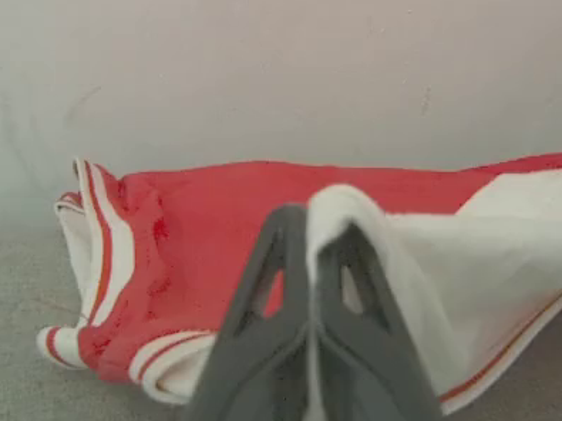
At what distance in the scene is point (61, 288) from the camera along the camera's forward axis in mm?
277

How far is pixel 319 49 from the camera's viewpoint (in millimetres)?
426

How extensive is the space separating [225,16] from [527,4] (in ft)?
0.675

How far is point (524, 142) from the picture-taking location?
52.7cm

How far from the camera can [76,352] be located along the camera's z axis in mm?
235

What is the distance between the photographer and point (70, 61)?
39.1cm

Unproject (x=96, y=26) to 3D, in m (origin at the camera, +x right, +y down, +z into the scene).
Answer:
(-0.101, -0.100, 0.382)

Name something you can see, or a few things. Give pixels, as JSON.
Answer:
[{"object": "white cloth", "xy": [554, 233]}]

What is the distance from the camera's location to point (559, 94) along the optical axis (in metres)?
0.508

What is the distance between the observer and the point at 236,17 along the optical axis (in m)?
0.399

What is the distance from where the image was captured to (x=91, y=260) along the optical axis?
0.865 feet

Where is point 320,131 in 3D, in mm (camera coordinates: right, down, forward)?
(26, -53, 467)
